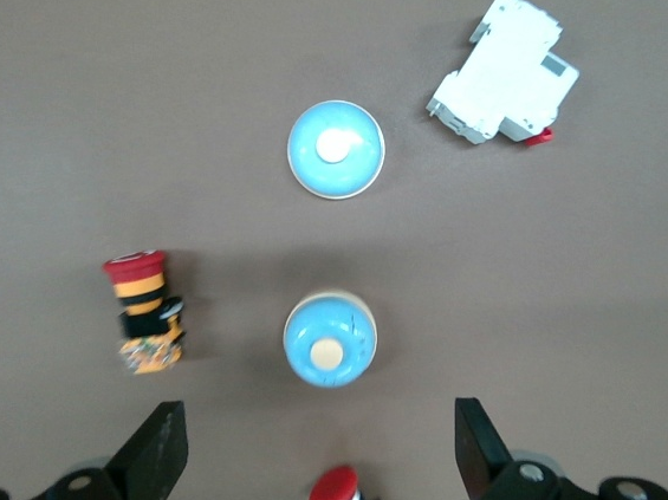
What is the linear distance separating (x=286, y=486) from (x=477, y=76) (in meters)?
0.311

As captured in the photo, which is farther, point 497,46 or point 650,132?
point 650,132

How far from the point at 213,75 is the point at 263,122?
0.046m

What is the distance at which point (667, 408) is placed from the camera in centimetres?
31.7

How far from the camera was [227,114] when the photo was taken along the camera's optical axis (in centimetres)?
31.1

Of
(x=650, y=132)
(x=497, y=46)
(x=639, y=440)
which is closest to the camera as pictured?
(x=497, y=46)

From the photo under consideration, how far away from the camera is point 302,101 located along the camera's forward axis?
0.307 meters

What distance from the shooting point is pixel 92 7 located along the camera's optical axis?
0.307 m

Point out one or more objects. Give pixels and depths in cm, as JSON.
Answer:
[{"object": "red push button", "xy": [336, 494], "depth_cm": 31.1}, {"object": "white circuit breaker", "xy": [501, 69], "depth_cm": 26.4}]

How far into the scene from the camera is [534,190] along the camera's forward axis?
304 mm

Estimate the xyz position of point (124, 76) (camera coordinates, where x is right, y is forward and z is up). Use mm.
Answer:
(-142, 311, 118)

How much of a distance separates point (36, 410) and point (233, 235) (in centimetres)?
19.8

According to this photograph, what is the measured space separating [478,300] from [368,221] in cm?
9.4

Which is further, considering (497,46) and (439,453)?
(439,453)

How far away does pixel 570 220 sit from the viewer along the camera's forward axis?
30.5cm

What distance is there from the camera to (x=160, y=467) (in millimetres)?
131

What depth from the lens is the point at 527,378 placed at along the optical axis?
1.050ft

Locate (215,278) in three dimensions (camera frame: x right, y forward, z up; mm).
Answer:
(-83, 325, -20)
